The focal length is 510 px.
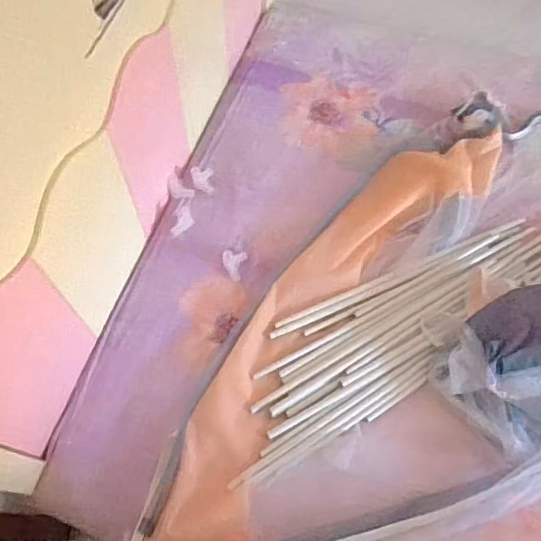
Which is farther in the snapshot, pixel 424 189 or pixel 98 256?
pixel 424 189

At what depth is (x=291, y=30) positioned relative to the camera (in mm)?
1408

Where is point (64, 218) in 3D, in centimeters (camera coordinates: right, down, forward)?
(-31.7, -8.0, 77.5)

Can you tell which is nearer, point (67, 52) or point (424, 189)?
point (67, 52)

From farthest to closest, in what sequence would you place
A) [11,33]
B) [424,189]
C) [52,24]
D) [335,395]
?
[424,189]
[335,395]
[52,24]
[11,33]

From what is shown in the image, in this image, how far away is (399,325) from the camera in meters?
1.012

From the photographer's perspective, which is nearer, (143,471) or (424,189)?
(143,471)

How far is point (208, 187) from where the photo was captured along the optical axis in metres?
1.166

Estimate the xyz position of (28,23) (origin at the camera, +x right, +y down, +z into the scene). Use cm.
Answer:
(-28.2, -28.6, 60.4)

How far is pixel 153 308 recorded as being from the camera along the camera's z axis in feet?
3.336

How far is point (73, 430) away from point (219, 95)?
85.4 centimetres

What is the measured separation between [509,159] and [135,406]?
973 mm

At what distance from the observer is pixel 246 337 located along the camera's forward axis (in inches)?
39.17

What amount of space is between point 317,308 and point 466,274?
0.309 metres

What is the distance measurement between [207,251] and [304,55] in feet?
2.007

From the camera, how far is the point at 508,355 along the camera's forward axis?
3.023 ft

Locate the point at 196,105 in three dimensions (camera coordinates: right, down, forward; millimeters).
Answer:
(-170, -371, 1185)

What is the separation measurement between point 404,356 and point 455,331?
10.8 centimetres

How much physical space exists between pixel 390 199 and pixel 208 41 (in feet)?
1.740

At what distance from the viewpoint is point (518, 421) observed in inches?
35.18

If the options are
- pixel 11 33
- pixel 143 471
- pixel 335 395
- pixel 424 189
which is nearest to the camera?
pixel 11 33

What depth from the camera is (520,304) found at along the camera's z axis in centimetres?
93.4

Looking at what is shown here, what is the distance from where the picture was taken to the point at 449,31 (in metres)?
1.447
